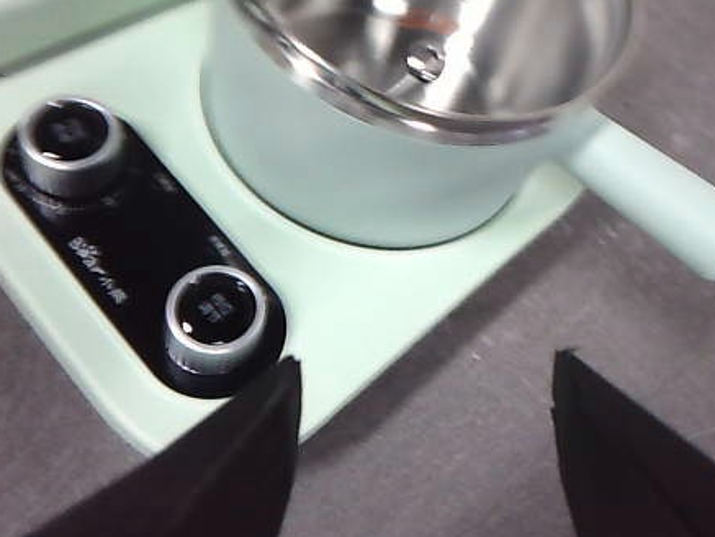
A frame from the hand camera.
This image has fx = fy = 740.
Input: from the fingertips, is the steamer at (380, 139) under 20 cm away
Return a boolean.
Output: true
